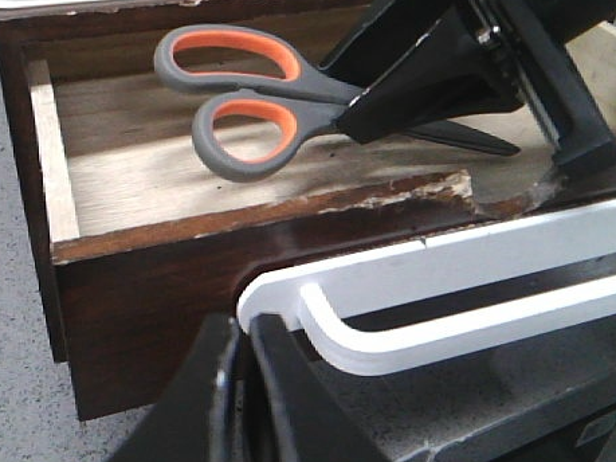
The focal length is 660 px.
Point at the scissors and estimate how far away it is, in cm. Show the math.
Position in the image: (303, 100)
Edge pixels: (156, 51), (306, 140)
Apparent size = sqrt((306 - 156)^2 + (140 - 51)^2) = 174 px
True size: about 6.8 cm
Distance = focal length * true size / apparent size = 660 * 6.8 / 174 = 25.8 cm
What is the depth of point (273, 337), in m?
0.10
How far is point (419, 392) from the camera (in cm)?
35.3
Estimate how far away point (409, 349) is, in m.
0.19
